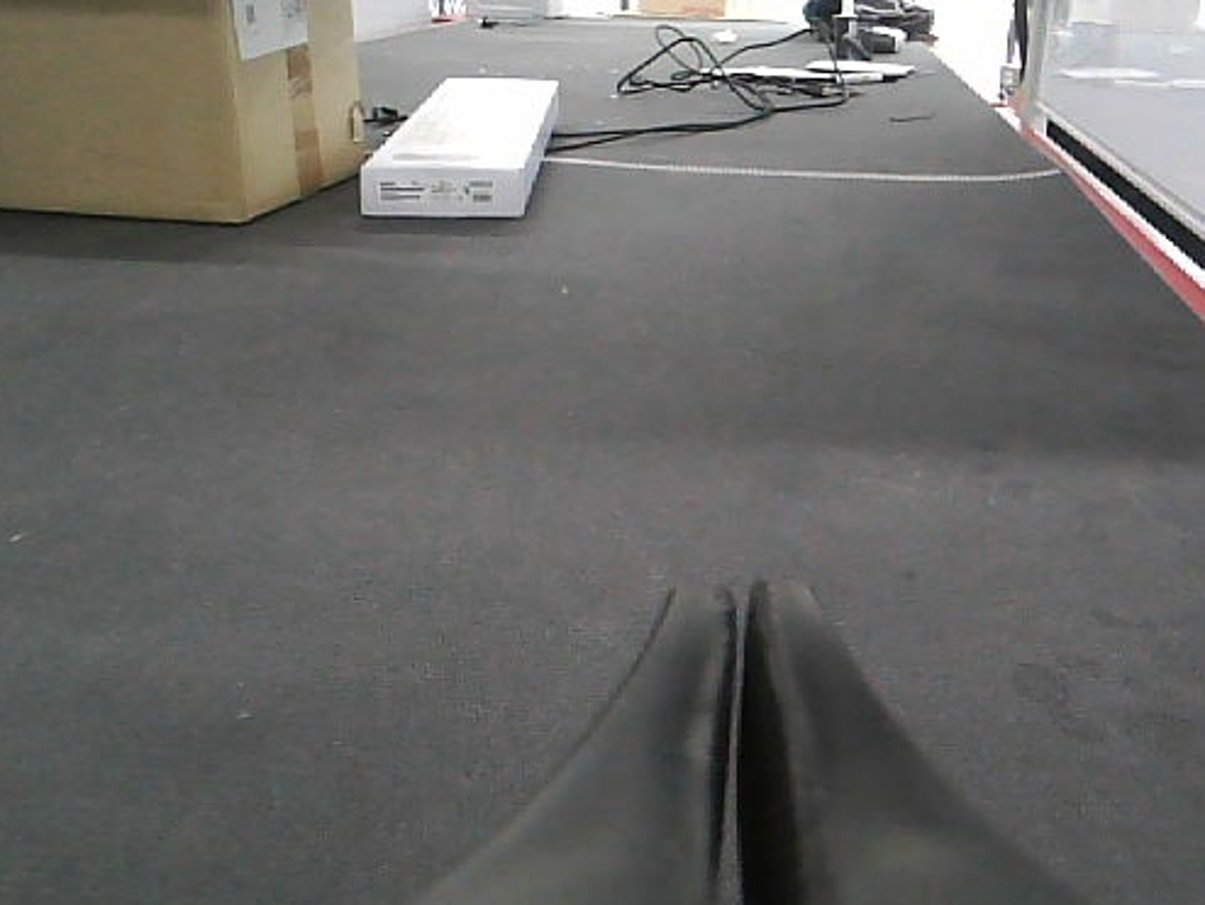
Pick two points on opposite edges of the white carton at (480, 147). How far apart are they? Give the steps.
True size ≈ 14.9 cm
Edges: (381, 147), (545, 147)
Size in the image = 545 − 381 = 164 px
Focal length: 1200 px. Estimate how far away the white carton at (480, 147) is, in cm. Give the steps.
Depth = focal length × true size / size in the image = 1200 × 14.9 / 164 = 109.0 cm
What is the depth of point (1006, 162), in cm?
136.7
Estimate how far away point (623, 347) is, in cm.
75.3
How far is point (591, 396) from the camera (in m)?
0.673
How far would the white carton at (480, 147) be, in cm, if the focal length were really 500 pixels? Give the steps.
Depth = focal length × true size / size in the image = 500 × 14.9 / 164 = 45.4 cm
